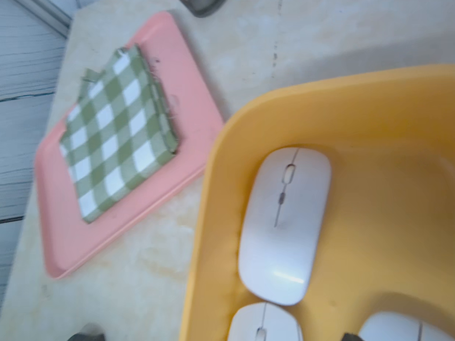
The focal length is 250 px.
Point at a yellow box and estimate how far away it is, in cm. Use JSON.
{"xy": [451, 236], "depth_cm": 14.5}
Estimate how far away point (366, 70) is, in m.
0.190
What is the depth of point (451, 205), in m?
0.148
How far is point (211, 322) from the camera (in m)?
0.167
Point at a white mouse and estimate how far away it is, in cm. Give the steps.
Position in the image: (292, 182)
Edges: (245, 216), (319, 232)
Span in the image = √((319 − 245)² + (232 − 216)²) = 76 px
True span ≈ 5.4 cm
Depth = focal length × true span ÷ span in the image = 250 × 5.4 ÷ 76 = 17.8 cm
